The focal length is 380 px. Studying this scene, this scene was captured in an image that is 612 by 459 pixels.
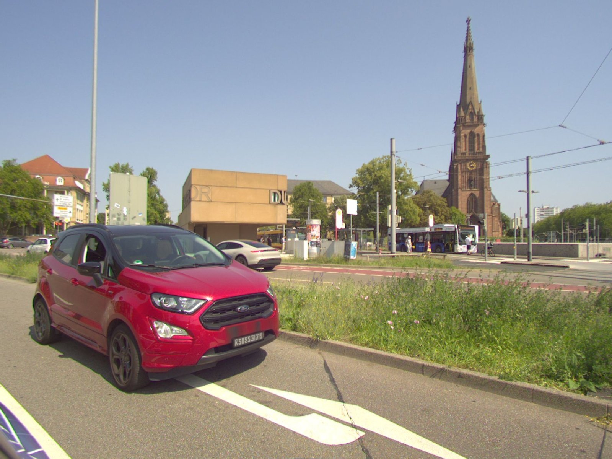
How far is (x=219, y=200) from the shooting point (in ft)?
116

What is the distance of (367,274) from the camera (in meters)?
15.8

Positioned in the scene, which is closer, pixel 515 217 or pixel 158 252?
pixel 158 252

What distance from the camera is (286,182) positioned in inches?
1481

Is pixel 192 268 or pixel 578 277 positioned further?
pixel 578 277

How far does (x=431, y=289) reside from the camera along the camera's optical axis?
21.0ft

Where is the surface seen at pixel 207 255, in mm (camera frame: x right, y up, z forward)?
(-1364, -344, 5265)

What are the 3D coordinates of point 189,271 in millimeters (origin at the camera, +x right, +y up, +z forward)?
(-1249, -431, 4074)

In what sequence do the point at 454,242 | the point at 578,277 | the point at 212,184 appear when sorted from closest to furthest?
the point at 578,277 < the point at 212,184 < the point at 454,242

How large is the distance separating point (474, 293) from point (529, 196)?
2411 cm

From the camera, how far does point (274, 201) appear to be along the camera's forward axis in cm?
3739

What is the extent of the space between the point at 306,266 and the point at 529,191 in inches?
675

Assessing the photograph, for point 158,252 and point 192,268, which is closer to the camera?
point 192,268

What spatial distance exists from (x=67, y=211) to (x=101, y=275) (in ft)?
147

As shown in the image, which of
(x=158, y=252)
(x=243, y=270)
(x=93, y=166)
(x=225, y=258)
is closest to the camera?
(x=243, y=270)

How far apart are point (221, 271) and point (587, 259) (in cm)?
3955

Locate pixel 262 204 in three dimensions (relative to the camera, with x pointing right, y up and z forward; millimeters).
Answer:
(-4192, 2325, 36692)

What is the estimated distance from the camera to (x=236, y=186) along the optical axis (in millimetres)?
35846

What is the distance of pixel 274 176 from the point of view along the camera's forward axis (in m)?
37.2

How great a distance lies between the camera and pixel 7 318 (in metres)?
7.02

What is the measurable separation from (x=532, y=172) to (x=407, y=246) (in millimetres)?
13988

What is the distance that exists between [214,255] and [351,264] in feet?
47.9

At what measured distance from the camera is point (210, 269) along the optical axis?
13.8 ft
